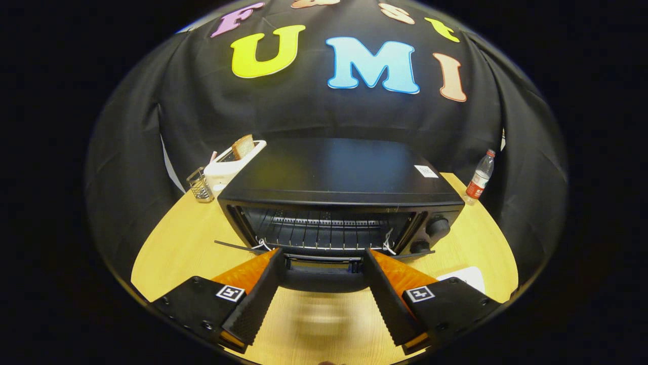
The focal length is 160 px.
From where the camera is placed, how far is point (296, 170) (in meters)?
0.23

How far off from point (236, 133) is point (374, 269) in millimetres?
676

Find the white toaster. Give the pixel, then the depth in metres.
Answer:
(230, 168), 0.300 metres

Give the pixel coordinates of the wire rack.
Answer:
[324, 230]

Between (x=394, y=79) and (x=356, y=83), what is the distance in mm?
156

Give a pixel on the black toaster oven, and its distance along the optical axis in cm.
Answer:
[339,197], 17.5 cm

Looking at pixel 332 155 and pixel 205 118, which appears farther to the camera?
pixel 205 118

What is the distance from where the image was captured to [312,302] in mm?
210

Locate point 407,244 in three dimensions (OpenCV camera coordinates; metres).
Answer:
(0.124, 0.107, 0.218)

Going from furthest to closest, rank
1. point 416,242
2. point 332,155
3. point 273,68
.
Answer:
point 273,68
point 332,155
point 416,242

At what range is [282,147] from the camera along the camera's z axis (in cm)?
31.8

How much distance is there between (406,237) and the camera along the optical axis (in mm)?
213

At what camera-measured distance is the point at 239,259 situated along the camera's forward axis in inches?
11.34

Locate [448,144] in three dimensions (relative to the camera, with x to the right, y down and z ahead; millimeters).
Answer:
(580, -226, 604)

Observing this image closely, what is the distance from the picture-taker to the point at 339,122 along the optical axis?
22.18 inches

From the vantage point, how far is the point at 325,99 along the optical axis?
1.674 ft

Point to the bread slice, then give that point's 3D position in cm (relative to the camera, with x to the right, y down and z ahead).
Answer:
(243, 147), at (-21.9, -11.2, 37.1)

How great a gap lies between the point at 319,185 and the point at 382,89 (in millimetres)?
547

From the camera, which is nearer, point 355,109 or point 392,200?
point 392,200

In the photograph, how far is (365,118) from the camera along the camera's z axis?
1.826 ft

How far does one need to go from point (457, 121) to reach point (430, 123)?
0.18 metres
